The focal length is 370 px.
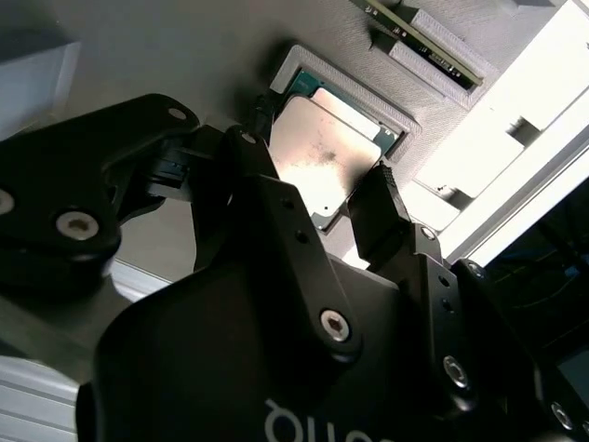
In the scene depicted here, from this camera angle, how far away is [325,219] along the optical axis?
0.553 ft

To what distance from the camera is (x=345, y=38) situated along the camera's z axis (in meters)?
0.134

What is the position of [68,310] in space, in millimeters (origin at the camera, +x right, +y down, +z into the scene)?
(-38, 15, 61)

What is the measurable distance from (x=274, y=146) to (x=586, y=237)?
55.14 inches

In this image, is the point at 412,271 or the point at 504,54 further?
the point at 504,54

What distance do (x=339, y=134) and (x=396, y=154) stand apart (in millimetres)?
25

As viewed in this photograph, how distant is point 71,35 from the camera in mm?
132

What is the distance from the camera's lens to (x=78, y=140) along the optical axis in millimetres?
78

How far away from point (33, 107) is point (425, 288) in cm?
14.2

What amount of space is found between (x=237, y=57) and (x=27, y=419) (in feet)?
1.055

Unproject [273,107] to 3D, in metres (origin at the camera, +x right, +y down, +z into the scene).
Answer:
(-0.008, -0.042, 0.137)

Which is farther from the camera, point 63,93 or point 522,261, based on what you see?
point 522,261

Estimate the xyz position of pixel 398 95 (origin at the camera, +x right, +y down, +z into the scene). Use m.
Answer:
(0.041, -0.049, 0.144)

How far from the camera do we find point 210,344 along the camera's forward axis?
0.204 ft

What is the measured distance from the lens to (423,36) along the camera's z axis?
10.8cm

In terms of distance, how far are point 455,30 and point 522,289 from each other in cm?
142.3

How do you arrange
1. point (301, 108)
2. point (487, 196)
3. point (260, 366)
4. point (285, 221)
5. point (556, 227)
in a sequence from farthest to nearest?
1. point (556, 227)
2. point (487, 196)
3. point (301, 108)
4. point (285, 221)
5. point (260, 366)

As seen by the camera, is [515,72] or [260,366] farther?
[515,72]

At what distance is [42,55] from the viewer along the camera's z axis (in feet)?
0.388

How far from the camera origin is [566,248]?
107.2 centimetres

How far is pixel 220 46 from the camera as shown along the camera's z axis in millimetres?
134

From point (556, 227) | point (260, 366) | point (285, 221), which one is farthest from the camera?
point (556, 227)

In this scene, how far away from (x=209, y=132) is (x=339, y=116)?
48mm
